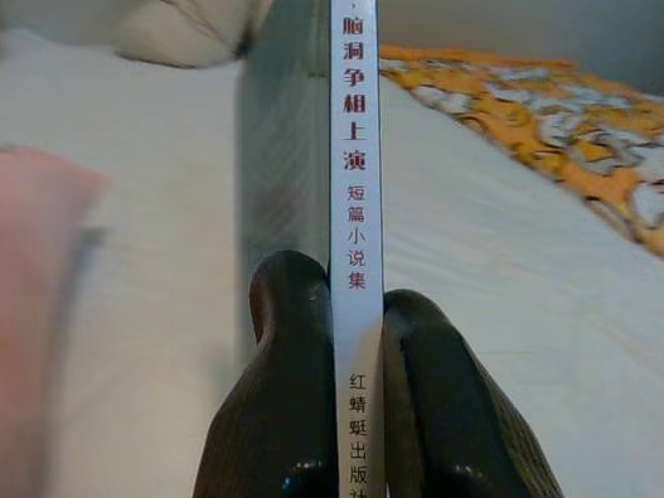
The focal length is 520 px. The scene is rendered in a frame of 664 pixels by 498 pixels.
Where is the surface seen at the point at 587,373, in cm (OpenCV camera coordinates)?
(19.8, 9.7, 40.4)

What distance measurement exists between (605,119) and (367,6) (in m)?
1.140

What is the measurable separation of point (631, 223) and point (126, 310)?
23.54 inches

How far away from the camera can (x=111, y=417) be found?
11.96 inches

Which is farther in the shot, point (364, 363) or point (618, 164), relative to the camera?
point (618, 164)

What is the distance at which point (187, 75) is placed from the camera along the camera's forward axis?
954 millimetres

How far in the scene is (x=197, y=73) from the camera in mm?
972

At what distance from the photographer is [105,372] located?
0.333m

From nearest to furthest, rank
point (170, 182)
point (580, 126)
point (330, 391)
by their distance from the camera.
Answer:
1. point (330, 391)
2. point (170, 182)
3. point (580, 126)

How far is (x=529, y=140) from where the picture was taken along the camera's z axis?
33.98 inches

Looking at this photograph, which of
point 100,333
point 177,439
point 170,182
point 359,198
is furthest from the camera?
point 170,182

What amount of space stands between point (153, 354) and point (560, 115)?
0.941 metres

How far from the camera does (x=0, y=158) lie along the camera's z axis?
0.329 meters

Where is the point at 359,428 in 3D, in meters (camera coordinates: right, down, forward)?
(0.004, 0.029, 0.084)

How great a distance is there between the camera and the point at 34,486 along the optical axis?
259 mm

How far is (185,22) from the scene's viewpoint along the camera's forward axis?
3.253 ft

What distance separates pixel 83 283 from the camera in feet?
1.334

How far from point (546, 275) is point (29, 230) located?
0.458 metres

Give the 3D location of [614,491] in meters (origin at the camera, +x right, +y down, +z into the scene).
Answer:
(0.173, 0.149, 0.318)

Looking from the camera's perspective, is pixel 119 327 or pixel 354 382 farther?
pixel 119 327

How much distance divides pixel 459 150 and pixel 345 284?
0.780m
